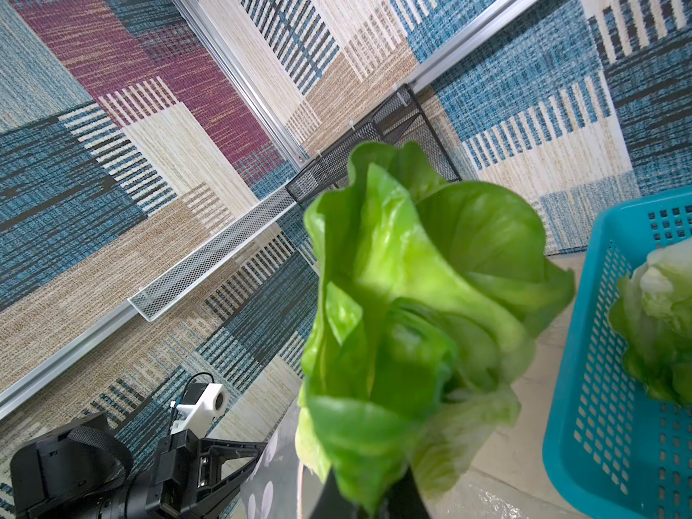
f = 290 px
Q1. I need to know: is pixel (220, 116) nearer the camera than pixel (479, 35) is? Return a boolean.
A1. false

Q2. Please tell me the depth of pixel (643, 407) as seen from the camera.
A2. about 272 millimeters

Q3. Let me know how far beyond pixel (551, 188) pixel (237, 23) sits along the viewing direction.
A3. about 183 millimeters

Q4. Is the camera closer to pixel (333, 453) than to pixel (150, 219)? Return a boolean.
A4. true

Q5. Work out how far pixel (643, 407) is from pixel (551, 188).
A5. about 333 millimeters

